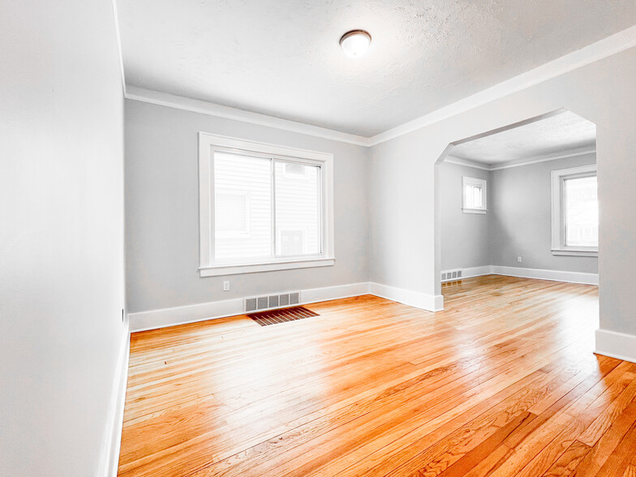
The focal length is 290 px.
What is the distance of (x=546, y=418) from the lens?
1606mm

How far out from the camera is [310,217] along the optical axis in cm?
436

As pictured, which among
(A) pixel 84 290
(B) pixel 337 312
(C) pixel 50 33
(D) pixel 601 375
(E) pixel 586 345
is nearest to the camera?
(C) pixel 50 33

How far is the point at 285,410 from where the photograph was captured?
1.70m

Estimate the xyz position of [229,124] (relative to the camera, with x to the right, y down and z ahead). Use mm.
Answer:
(-1095, -1405, 3613)

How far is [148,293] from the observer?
3111mm

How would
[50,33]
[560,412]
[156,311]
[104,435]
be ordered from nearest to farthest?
1. [50,33]
2. [104,435]
3. [560,412]
4. [156,311]

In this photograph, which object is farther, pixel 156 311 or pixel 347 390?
pixel 156 311

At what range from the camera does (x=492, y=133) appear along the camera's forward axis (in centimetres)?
329

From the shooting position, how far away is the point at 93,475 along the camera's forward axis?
90 cm

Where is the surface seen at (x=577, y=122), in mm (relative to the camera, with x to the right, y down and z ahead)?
(3806, -1697, 4305)

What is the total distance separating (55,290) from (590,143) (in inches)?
296

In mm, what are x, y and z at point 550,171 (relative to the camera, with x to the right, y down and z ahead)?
(4828, -1390, 6090)

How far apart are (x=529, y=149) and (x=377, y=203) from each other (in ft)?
11.5

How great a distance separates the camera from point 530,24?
2.19m

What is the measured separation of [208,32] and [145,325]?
110 inches

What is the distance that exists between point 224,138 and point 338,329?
2613mm

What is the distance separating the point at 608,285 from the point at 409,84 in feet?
8.29

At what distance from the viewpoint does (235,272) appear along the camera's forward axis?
11.9ft

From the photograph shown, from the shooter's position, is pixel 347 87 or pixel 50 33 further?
pixel 347 87

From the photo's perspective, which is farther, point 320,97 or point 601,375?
point 320,97

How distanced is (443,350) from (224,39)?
313 centimetres

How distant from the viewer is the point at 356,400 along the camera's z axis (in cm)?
180
